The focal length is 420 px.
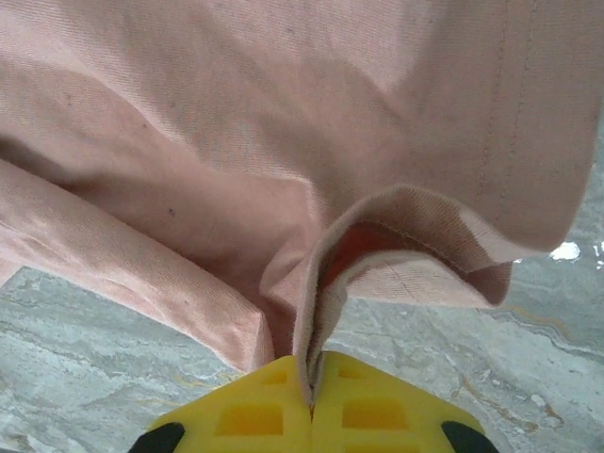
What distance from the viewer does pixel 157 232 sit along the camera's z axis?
0.525 feet

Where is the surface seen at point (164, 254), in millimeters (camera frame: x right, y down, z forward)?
(-50, 10, 153)

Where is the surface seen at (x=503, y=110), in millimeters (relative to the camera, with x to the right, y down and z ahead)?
(56, -33, 115)

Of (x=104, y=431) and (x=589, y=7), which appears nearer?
(x=589, y=7)

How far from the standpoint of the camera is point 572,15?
0.331ft

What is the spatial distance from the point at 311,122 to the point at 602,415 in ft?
0.479

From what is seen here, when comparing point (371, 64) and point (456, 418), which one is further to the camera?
point (371, 64)

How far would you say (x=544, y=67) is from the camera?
10.7 centimetres

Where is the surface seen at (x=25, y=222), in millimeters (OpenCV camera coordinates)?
(-100, -2, 151)

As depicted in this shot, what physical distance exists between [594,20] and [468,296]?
0.079 metres

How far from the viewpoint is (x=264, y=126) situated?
0.437 ft

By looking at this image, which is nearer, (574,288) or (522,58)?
(522,58)

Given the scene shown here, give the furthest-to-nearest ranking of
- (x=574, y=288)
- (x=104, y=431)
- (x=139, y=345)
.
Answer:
(x=104, y=431) → (x=139, y=345) → (x=574, y=288)

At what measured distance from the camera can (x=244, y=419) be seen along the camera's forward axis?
0.073 metres

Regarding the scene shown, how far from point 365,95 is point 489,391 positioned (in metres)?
0.120

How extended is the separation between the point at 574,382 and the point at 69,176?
0.199 metres

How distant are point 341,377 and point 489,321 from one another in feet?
0.286

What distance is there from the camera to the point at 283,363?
0.086 metres

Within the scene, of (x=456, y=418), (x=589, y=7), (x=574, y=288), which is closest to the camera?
(x=456, y=418)

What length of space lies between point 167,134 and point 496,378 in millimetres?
147

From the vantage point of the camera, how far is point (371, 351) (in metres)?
0.166

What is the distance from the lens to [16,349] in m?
0.242

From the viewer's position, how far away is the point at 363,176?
133mm
